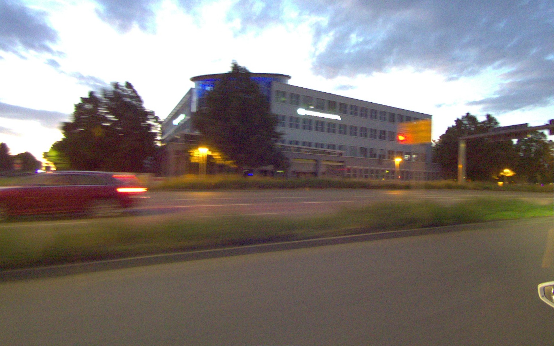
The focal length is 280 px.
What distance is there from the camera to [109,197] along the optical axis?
9232mm

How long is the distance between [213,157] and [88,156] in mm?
15095

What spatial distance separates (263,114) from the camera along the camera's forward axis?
28.9m

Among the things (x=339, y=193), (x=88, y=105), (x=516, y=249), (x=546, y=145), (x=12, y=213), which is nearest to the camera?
(x=516, y=249)

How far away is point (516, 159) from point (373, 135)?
2301 centimetres

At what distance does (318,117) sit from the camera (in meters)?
48.4

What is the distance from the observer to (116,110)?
108 ft

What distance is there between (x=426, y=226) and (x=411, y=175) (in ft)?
162

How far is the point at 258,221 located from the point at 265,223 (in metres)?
0.34

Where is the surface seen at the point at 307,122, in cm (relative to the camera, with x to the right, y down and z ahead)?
(471, -836, 4739)

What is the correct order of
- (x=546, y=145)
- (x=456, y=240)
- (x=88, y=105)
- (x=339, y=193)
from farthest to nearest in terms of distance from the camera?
(x=546, y=145), (x=88, y=105), (x=339, y=193), (x=456, y=240)

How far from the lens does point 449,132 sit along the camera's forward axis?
209 feet

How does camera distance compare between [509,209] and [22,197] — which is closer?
[22,197]

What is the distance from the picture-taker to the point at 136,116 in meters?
30.9

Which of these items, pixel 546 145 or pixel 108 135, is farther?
pixel 546 145

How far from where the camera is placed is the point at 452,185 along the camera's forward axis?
3414cm

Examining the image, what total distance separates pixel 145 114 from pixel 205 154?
10.5m

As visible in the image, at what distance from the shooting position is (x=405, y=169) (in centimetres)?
5158

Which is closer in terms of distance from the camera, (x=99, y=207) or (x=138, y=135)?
(x=99, y=207)

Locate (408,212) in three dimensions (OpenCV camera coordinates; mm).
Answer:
(3416, 959, 7496)

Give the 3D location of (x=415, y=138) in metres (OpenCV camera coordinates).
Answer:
(3.98, -1.02, 8.27)

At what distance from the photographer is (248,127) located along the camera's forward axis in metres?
28.1

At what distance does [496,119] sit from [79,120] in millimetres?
63293
